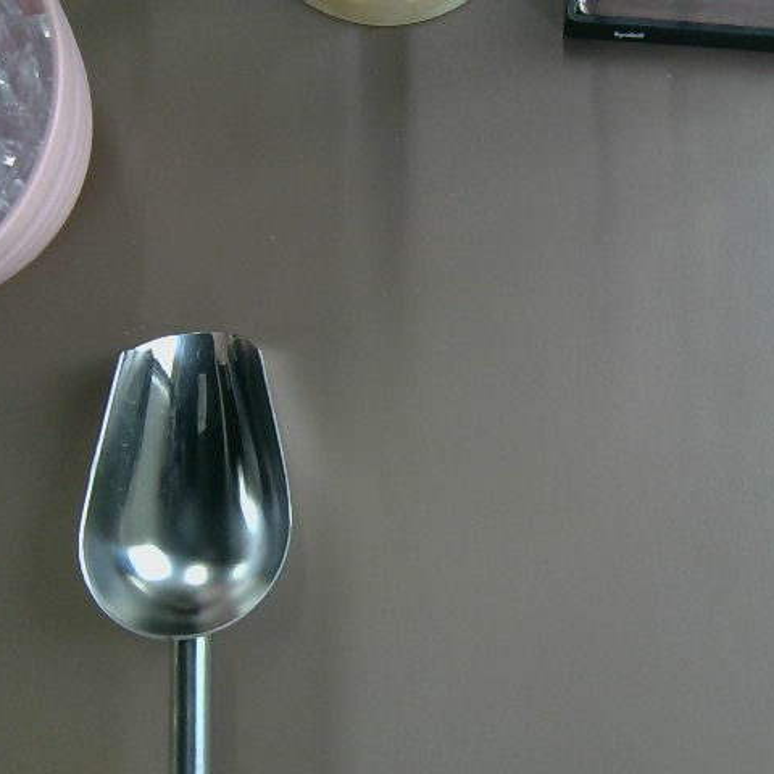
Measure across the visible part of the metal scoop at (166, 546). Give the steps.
Real size: about 9.3 cm
Edges: (81, 531), (279, 568)
Size in the image = sqrt((279 - 81)^2 + (568 - 531)^2) = 201 px
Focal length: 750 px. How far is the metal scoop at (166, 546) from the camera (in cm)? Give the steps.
Distance from the camera = focal length * real size / size in the image = 750 * 9.3 / 201 = 34.7 cm
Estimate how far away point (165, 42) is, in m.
0.390
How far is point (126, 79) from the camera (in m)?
0.388
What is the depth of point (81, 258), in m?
0.385
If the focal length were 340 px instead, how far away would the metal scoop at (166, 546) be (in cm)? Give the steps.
Distance from the camera = focal length * real size / size in the image = 340 * 9.3 / 201 = 15.7 cm
